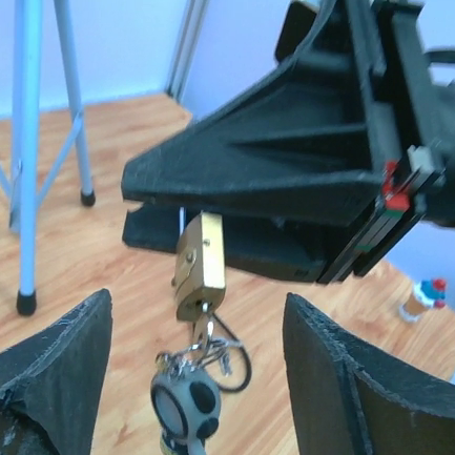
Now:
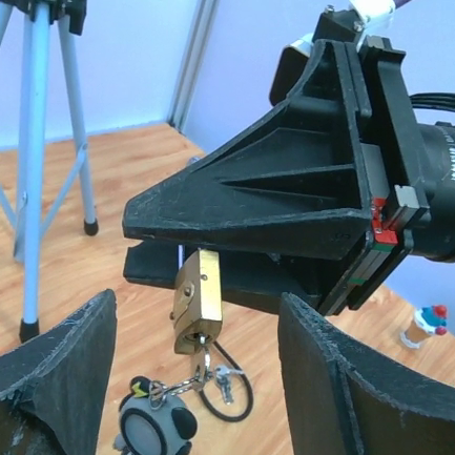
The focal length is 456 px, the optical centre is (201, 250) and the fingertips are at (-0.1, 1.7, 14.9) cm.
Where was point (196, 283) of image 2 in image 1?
[198, 249]
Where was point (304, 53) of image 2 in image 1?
[312, 7]
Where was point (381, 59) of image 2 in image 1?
[396, 12]
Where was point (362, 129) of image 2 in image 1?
[374, 88]
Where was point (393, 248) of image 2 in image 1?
[404, 214]
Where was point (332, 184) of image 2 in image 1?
[342, 146]
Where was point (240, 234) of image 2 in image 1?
[244, 198]
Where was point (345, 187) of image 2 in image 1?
[355, 149]
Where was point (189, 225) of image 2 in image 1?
[192, 187]
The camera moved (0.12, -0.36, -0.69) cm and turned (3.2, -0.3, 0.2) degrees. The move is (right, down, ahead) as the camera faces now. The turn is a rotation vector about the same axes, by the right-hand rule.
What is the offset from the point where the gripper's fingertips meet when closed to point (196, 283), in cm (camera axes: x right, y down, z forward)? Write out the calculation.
Same point in image 1: (198, 249)
Lens distortion: small, but the point shifts too little to triangulate reliably
Estimated depth ~ 14.8 cm
Right of the camera = (x - centre x) * depth / focal length = (196 - 201) * 14.8 / 456 = -0.2 cm
Down from the camera = (y - centre y) * depth / focal length = (283 - 250) * 14.8 / 456 = 1.1 cm
From the fingertips = (right, down, depth) - fingertips = (-0.2, 1.1, 14.8) - (-0.1, 1.7, 14.9) = (-0.1, -0.6, -0.1) cm
Between the fingers? yes
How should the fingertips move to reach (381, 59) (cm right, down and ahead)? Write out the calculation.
Same point in image 1: (396, 12)
Lens distortion: small
Without the rotation = (396, 12) rotated by (-3.2, 0.3, -0.2) degrees = (393, 42)
Parallax in y = 42 - 59 = -17 px
Pixels from centre = 42 - 250 = -208 px
Depth = (focal length * move down - pixels from centre * move ahead) / parallax = (456 * (-0.36) - (-208) * (-0.69)) / (-17) = (-164.16 - 143.52) / (-17) = -307.68 / (-17) = 18.1 cm
Right of the camera = (x - centre x) * depth / focal length = (381 - 201) * 18.1 / 456 = 7.1 cm
Down from the camera = (y - centre y) * depth / focal length = (59 - 250) * 18.1 / 456 = -7.6 cm
From the fingertips = (right, down, depth) - fingertips = (7.1, -7.6, 18.1) - (-0.1, 1.7, 14.9) = (7.2, -9.3, 3.2) cm
Between the fingers? no
